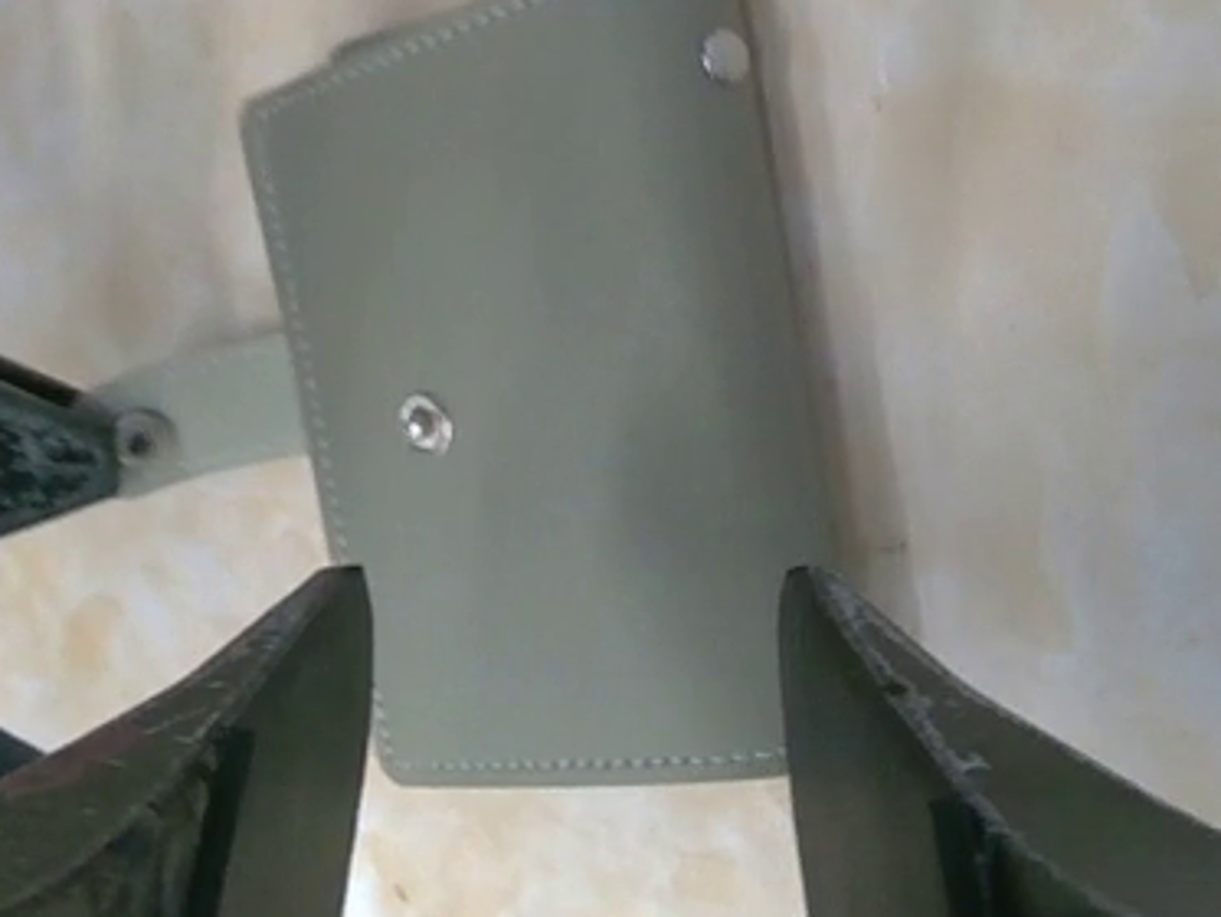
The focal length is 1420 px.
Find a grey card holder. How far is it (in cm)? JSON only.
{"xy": [512, 175], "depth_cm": 19.4}
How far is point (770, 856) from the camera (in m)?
0.196
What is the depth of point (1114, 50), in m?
0.159
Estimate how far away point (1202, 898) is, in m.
0.068
